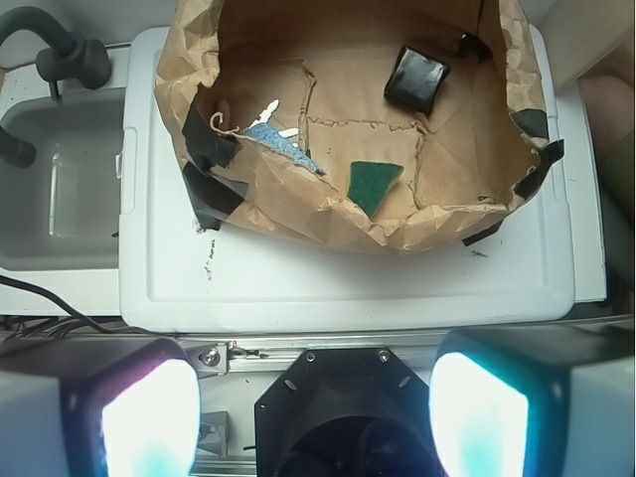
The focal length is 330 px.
Input: How far into the scene is the green sponge, counting from the camera? Give it in cm.
Output: 27.1 cm.
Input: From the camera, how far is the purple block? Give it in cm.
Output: Purple block not visible.
Input: What depth does the camera see the black box at? Give it in cm.
Output: 27.5 cm.
